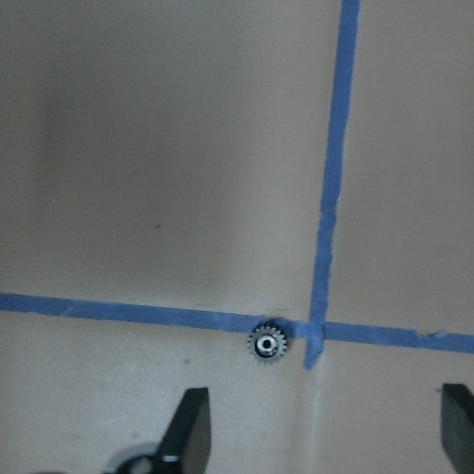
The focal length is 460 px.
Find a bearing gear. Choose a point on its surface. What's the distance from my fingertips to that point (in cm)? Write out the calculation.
Where the fingertips would meet: pixel (323, 402), depth ≈ 16.0 cm
Bearing gear: pixel (266, 340), depth ≈ 25.4 cm
Forward = object depth − fingertip depth = 25.4 − 16.0 = 9.4 cm
Right of the fingertips ≈ -2.5 cm
Down from the fingertips ≈ -0.1 cm
Total distance = √(forward² + right² + down²) = √(9.4² + (-2.5)² + (-0.1)²) = 9.7 cm
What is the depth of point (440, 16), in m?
0.245
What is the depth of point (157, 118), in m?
0.253
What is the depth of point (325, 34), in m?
0.248
